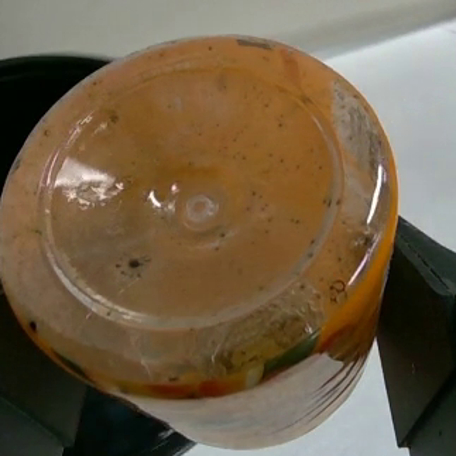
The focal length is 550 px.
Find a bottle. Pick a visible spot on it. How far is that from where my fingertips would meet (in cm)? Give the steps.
Where the fingertips would meet: pixel (247, 214), depth ≈ 14.9 cm
Bottle: pixel (198, 209), depth ≈ 8.6 cm
Ahead = object depth − fingertip depth = 8.6 − 14.9 = -6.3 cm
Right of the fingertips ≈ -0.5 cm
Down from the fingertips ≈ -0.8 cm
Distance = √(ahead² + right² + down²) = √((-6.3)² + (-0.5)² + (-0.8)²) = 6.4 cm
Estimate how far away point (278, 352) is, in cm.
7.2
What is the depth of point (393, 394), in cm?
11.7
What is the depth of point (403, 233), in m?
0.115
